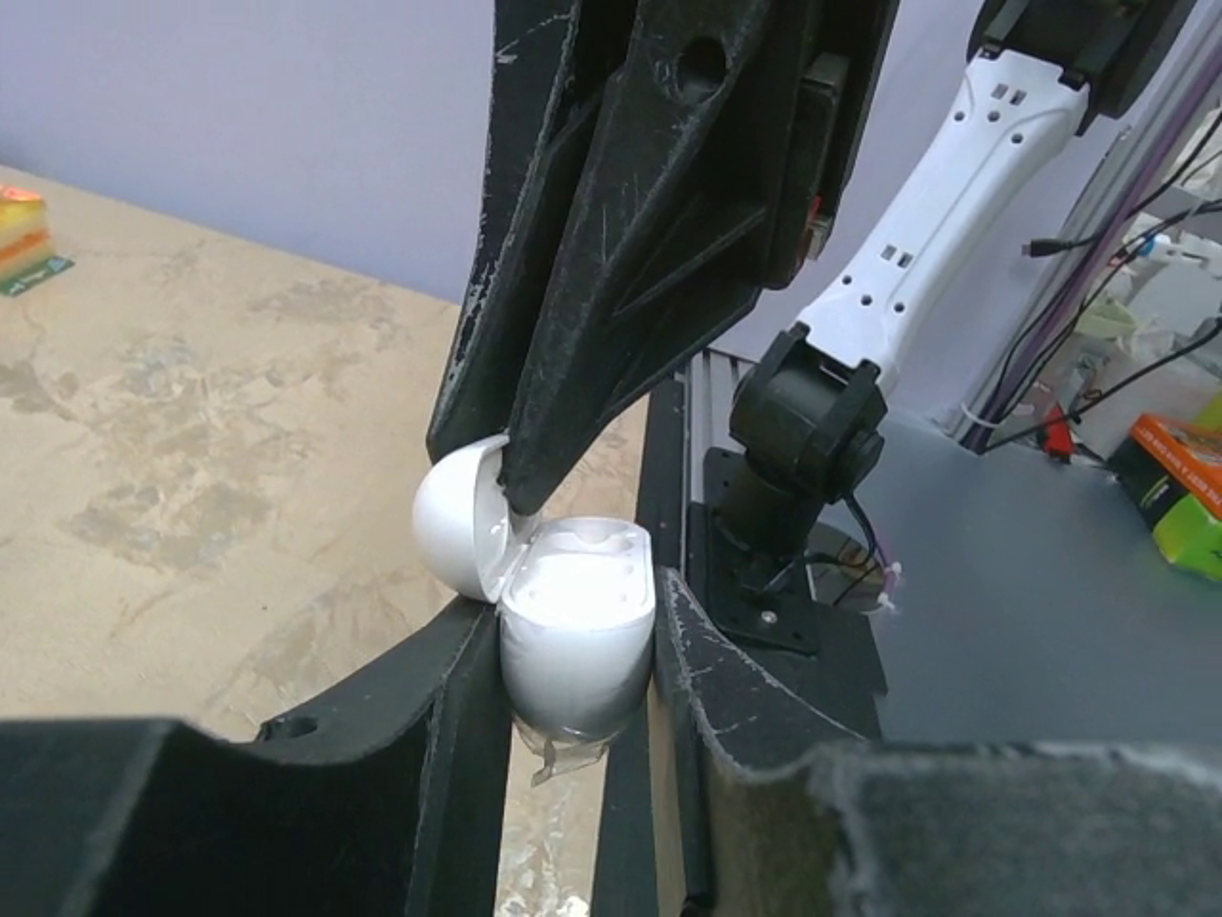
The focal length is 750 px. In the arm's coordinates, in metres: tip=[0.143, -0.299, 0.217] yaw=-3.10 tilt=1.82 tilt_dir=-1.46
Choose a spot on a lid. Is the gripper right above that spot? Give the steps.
Lid: pixel (468, 530)
Spot straight below the gripper: (582, 587)
Error right in the picture ≈ -0.022 m
Error up in the picture ≈ -0.023 m (as if seen from straight overhead; perspective puts the point's pixel above the landing spot)
Picture right, in the arm's axes = (cos(yaw), sin(yaw)) = (cos(-3.10), sin(-3.10)) = (-0.999, -0.042)
Picture up, in the arm's axes = (-sin(yaw), cos(yaw)) = (0.042, -0.999)
Move = error right × picture right + error up × picture up = -0.022 × (-0.999, -0.042) + (-0.023) × (0.042, -0.999) = (0.021, 0.024) m
Target = tip + move = (0.143, -0.299) + (0.021, 0.024) = (0.164, -0.275) m
Length of the move = √(0.021² + 0.024²) = 0.032 m
Lined up (within 0.02 m)? 0.032 ≥ 0.02, so no
